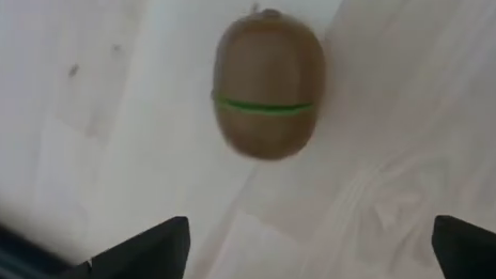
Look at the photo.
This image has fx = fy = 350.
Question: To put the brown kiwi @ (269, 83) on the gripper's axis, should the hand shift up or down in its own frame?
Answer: up

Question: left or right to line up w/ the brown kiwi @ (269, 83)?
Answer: left

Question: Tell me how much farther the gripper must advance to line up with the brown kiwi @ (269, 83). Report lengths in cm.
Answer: 4.6

